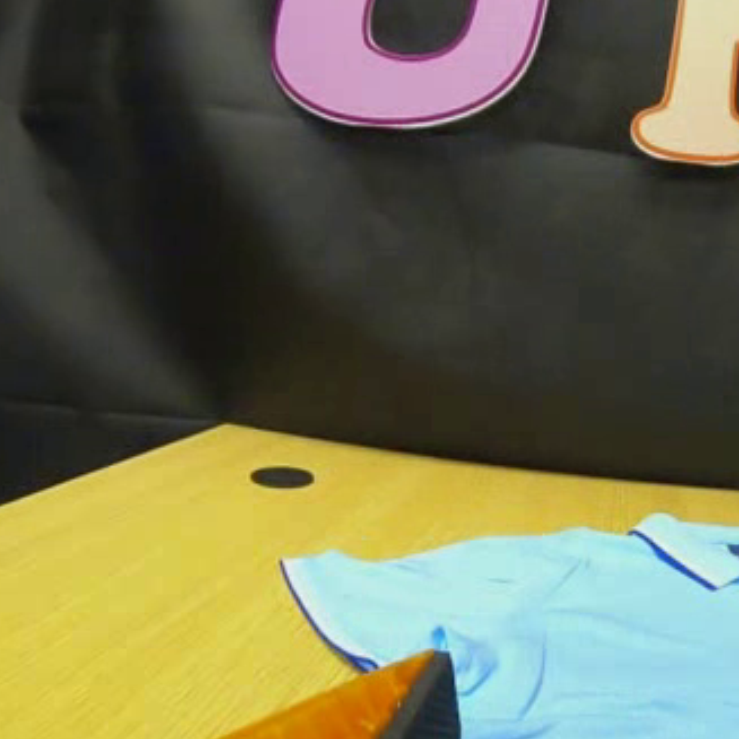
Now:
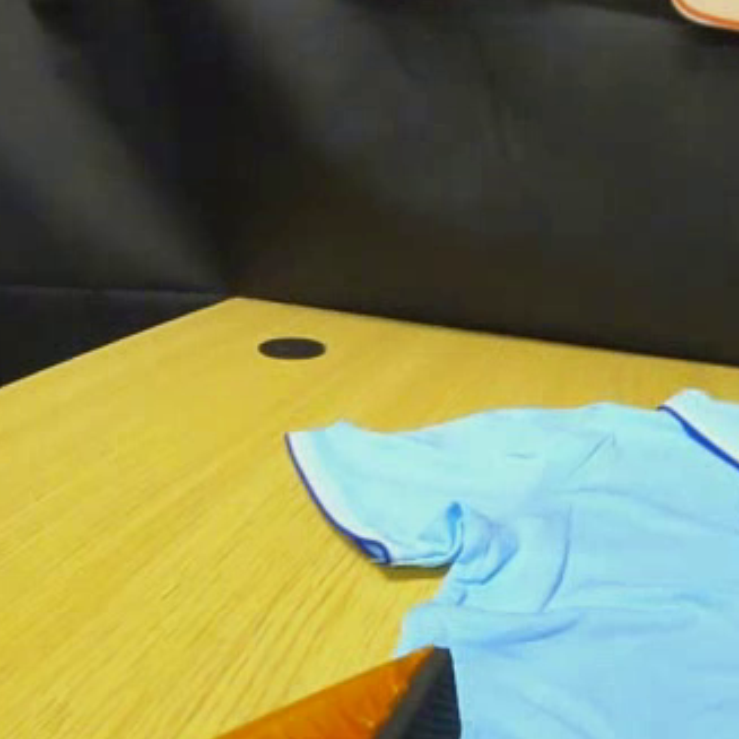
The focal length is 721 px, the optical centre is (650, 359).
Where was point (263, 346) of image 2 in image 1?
[254, 475]
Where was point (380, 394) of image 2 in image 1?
[368, 523]
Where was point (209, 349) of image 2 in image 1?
[202, 475]
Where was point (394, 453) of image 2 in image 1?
[382, 579]
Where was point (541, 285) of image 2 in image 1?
[516, 413]
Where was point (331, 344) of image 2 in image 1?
[319, 473]
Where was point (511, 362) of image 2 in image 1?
[490, 489]
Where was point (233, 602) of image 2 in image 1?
[239, 715]
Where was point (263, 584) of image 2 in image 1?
[265, 700]
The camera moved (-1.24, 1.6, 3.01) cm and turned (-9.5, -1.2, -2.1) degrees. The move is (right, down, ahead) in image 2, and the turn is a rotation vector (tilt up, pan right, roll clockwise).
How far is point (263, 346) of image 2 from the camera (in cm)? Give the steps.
In image 1: (254, 475)
Lens distortion: too large to triangulate
Estimated depth: about 49.7 cm
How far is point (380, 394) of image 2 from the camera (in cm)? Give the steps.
In image 1: (368, 523)
Lens distortion: too large to triangulate
Estimated depth: about 44.3 cm
